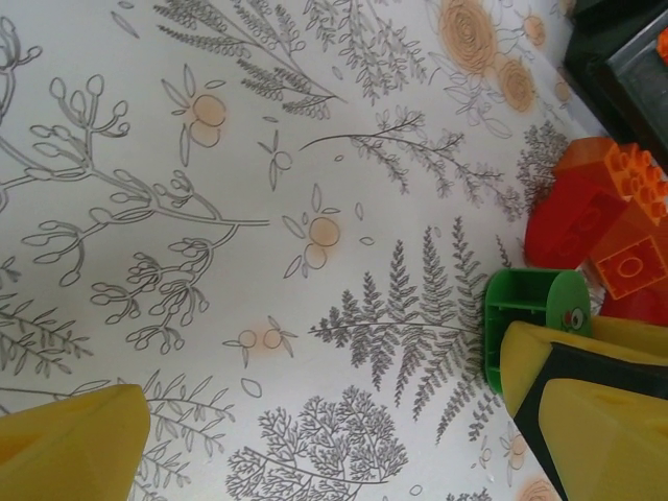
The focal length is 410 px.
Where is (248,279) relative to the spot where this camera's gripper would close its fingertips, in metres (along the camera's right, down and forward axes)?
(-0.032, -0.025, 0.045)

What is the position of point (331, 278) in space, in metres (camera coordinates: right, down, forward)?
(-0.002, 0.010, 0.155)

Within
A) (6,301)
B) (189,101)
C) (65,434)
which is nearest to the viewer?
(65,434)

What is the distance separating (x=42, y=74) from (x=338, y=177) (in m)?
0.097

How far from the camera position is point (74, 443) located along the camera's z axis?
6.9 cm

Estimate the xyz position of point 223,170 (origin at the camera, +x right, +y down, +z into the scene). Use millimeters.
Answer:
(-38, -27, 136)

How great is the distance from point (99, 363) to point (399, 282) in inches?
4.39

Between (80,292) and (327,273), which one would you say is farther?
(327,273)

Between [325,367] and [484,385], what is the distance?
3.57 inches

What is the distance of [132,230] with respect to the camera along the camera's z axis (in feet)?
0.398

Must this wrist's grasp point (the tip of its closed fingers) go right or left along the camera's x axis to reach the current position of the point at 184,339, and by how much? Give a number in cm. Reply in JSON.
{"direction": "left", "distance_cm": 5.0}

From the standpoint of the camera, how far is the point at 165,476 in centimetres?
12.3

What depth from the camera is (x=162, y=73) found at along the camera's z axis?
127 millimetres

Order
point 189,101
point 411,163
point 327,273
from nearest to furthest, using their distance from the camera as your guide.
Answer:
point 189,101 → point 327,273 → point 411,163

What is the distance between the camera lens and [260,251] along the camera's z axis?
0.141 m

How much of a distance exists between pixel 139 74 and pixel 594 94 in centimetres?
24.1

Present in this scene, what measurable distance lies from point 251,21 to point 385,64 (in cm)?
5.9

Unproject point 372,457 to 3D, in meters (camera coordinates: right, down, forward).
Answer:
(0.014, 0.083, 0.162)

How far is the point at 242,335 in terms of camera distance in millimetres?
137

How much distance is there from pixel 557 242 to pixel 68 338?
0.210m

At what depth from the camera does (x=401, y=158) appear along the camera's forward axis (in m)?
0.175

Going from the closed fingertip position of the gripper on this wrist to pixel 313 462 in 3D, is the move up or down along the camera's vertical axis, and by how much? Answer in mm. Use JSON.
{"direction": "down", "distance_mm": 44}

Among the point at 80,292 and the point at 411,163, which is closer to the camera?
the point at 80,292

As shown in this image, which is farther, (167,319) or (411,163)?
(411,163)

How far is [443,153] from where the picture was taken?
187 mm

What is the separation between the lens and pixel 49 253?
11.1 centimetres

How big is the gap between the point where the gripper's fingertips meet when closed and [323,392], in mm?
62
